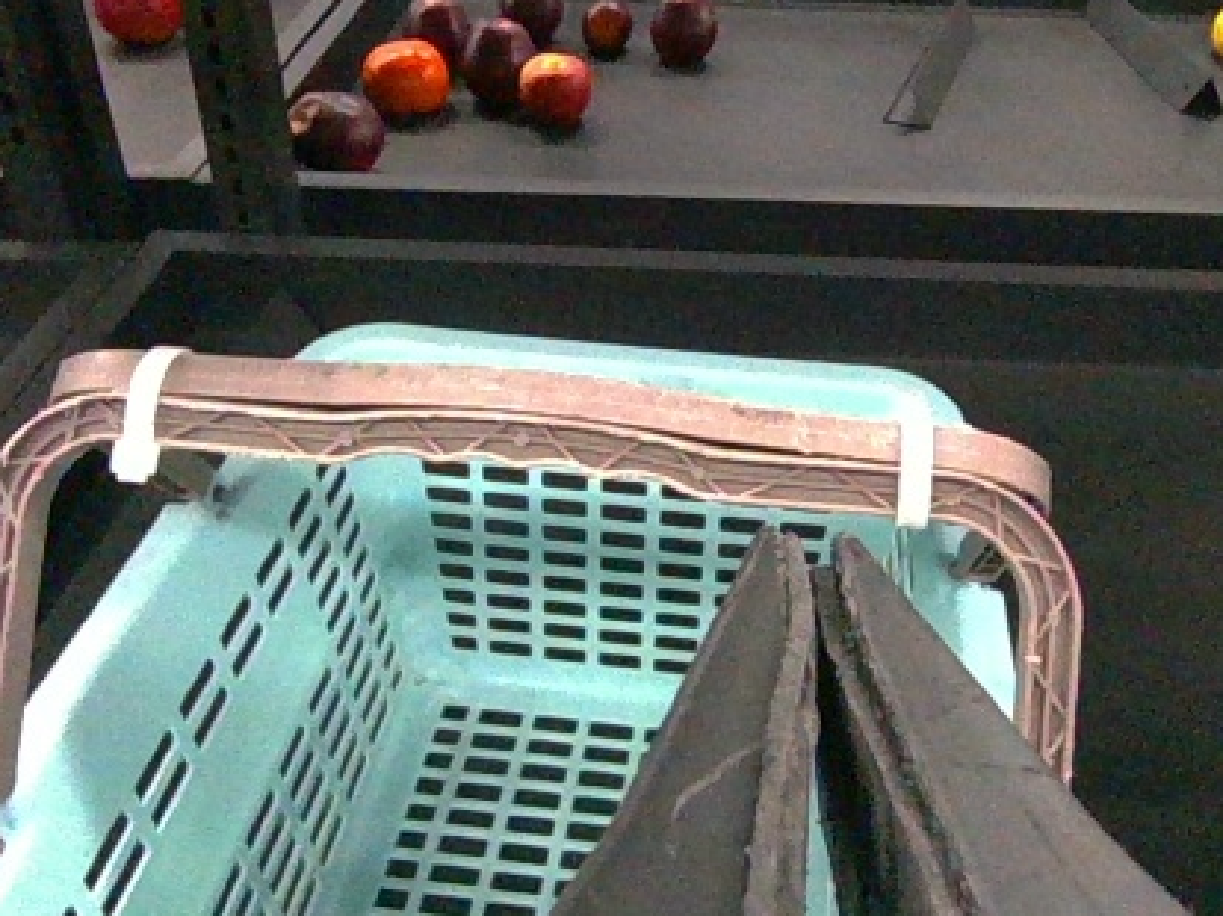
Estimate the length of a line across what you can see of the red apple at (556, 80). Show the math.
Actual size: about 7.6 cm
Edge pixels: (547, 126), (562, 53)
Apparent size = sqrt((562 - 547)^2 + (126 - 53)^2) = 75 px
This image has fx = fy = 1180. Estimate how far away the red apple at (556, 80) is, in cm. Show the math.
Depth = focal length * actual size / apparent size = 1180 * 7.6 / 75 = 119.6 cm
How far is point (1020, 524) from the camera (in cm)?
29.3
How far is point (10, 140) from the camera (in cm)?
82.4
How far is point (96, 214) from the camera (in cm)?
87.9
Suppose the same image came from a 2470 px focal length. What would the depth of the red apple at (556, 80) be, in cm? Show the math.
Depth = focal length * actual size / apparent size = 2470 * 7.6 / 75 = 250.3 cm
